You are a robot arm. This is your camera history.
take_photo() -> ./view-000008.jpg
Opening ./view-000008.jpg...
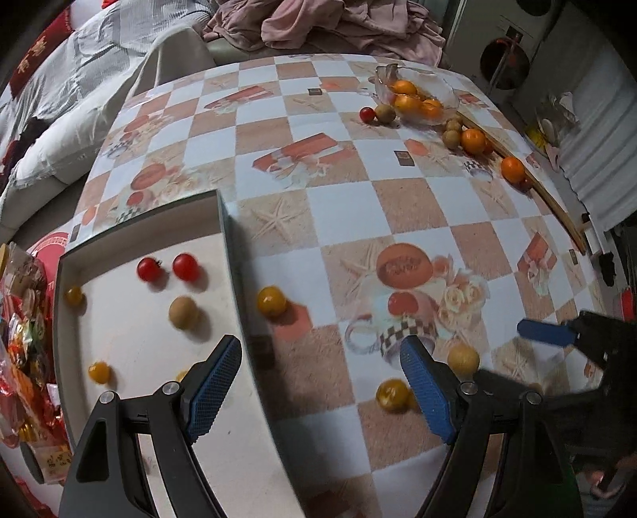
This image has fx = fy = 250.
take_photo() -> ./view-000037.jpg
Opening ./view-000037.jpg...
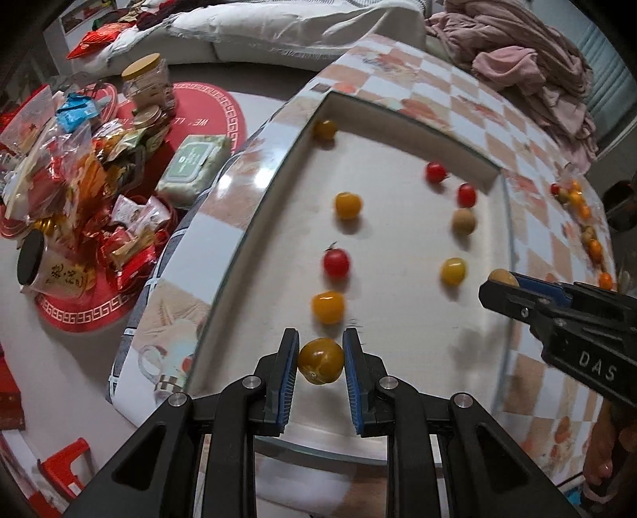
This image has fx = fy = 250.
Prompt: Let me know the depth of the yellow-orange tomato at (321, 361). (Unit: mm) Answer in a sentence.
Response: I'd say 115 mm.

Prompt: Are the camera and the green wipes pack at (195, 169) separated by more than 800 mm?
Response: nope

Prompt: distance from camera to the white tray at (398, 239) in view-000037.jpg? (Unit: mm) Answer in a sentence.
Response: The depth is 191 mm.

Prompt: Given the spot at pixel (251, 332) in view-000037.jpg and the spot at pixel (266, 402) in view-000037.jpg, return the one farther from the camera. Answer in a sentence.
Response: The spot at pixel (251, 332) in view-000037.jpg is more distant.

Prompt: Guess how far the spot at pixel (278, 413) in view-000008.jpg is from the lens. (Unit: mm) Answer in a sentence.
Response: It's 156 mm away.

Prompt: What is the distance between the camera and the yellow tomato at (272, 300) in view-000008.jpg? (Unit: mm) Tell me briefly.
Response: 169 mm or so.

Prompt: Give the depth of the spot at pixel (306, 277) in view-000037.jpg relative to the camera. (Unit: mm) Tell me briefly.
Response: Roughly 173 mm from the viewpoint.

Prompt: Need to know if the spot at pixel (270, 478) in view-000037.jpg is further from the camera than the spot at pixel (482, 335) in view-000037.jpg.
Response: nope

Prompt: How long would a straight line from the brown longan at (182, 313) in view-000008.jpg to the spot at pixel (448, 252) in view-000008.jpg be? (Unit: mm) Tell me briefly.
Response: Estimated: 230 mm.

